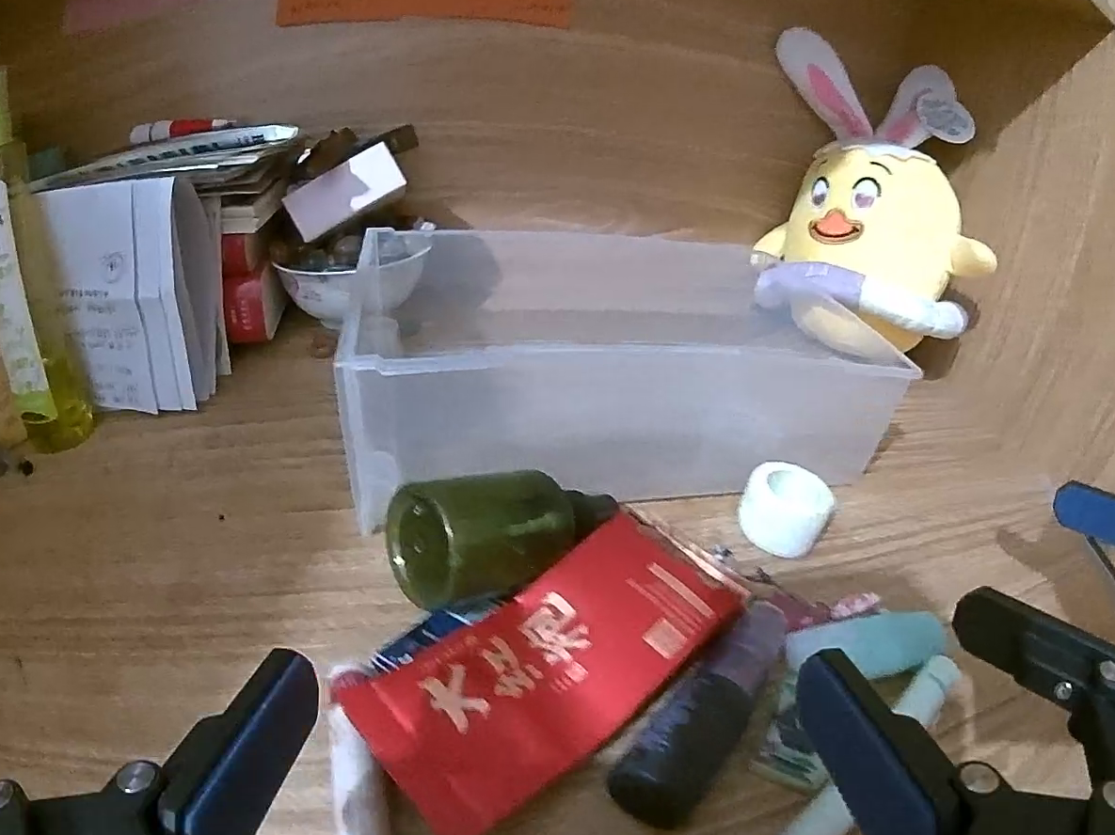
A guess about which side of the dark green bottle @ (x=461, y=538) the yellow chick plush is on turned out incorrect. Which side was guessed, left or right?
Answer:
left
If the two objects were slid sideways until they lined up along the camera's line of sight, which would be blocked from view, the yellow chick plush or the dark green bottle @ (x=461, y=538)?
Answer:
the yellow chick plush
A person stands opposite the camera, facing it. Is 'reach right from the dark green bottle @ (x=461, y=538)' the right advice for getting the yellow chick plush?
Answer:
no
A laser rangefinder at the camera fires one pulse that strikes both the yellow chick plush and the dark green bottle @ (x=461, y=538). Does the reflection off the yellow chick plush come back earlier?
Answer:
no
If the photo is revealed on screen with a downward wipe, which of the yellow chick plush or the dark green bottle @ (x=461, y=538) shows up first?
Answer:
the yellow chick plush
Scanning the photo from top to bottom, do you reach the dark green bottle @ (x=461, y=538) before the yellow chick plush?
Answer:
no
